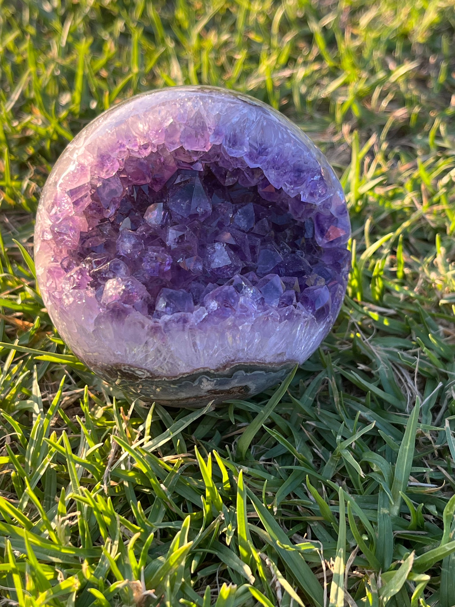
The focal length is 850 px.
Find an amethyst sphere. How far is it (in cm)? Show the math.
Location: (193, 246)
Opposite edges: (117, 105), (265, 387)
Span in pixels = sqrt((265 - 117)^2 + (387 - 105)^2) = 318 px
Real span: about 9.3 cm
Distance from the camera = focal length * real span / span in pixels = 850 * 9.3 / 318 = 24.9 cm
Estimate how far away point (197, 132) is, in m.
0.241
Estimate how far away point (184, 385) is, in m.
0.247
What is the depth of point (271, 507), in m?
0.250
